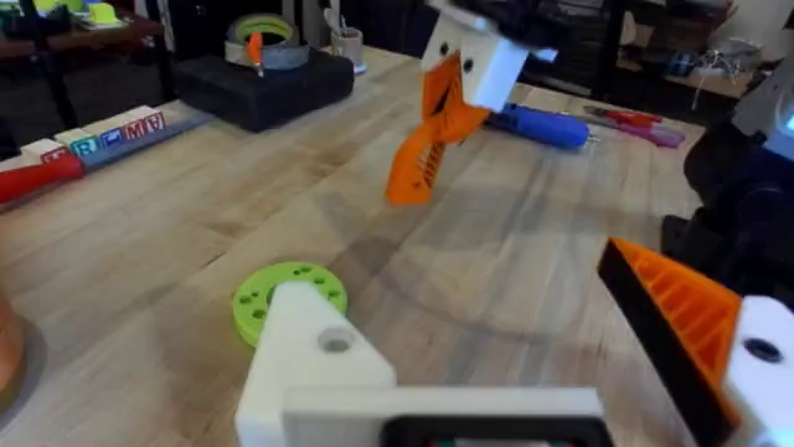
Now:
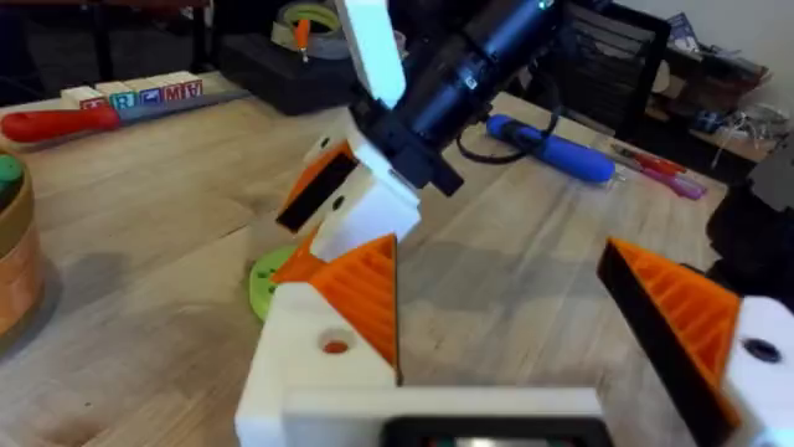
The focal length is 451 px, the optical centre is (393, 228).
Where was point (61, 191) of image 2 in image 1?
[34, 250]
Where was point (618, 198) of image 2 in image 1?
[596, 159]
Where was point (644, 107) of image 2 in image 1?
[615, 61]
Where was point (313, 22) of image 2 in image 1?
[265, 35]
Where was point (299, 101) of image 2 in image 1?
[263, 116]
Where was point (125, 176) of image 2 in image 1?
[98, 223]
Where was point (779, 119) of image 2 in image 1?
[752, 50]
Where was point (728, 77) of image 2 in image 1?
[695, 17]
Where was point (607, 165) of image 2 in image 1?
[581, 129]
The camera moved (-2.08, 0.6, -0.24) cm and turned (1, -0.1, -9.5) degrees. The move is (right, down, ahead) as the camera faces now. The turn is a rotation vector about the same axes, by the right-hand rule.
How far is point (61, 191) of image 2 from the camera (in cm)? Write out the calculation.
In image 1: (34, 250)
Lens distortion: small
Corrected for the turn = (34, 250) rotated by (-1, 0.1, 9.5) degrees = (36, 198)
Shift in x = 36 - 61 = -25 px
Pixels from centre = 36 - 393 = -357 px
Depth = (focal length * move right - pixels from centre * move ahead) / shift = (451 * (-2.08) - (-357) * (-0.24)) / (-25) = (-938.08 - 85.68) / (-25) = -1023.76 / (-25) = 41.0 cm
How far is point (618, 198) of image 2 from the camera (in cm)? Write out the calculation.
In image 1: (596, 159)
Lens distortion: small
Corrected for the turn = (596, 159) rotated by (-1, 0.1, 9.5) degrees = (605, 201)
Shift in x = 605 - 618 = -13 px
Pixels from centre = 605 - 393 = 212 px
Depth = (focal length * move right - pixels from centre * move ahead) / shift = (451 * (-2.08) - 212 * (-0.24)) / (-13) = (-938.08 - (-50.88)) / (-13) = -887.2 / (-13) = 68.2 cm
